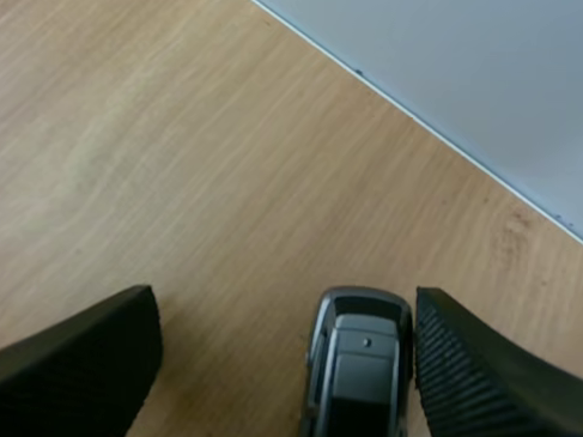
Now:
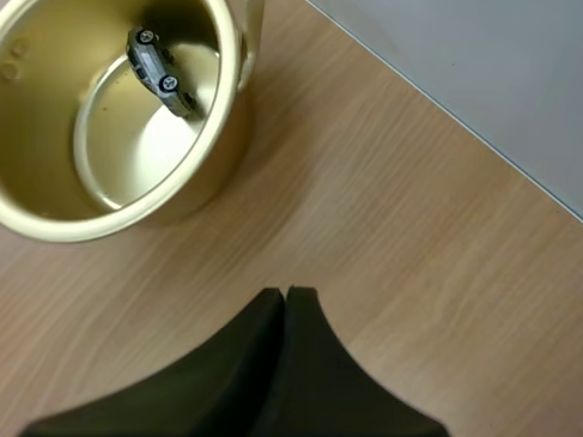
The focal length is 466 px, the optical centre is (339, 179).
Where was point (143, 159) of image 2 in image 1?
out of view
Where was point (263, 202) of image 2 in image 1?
out of view
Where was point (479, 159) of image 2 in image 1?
out of view
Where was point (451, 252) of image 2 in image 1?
[99, 83]
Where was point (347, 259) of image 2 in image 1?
out of view
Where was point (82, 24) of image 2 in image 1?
out of view
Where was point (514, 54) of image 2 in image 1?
out of view
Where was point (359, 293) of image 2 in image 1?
out of view
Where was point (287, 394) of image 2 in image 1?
on the gripper
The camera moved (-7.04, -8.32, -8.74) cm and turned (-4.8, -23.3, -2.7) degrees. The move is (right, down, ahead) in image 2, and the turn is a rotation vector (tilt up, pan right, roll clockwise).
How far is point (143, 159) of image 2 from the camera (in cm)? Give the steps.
Same point in image 1: out of view, so can't triangulate
Depth ~ 29.8 cm
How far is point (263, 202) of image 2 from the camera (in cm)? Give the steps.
Same point in image 1: out of view, so can't triangulate
Depth ~ 27.6 cm
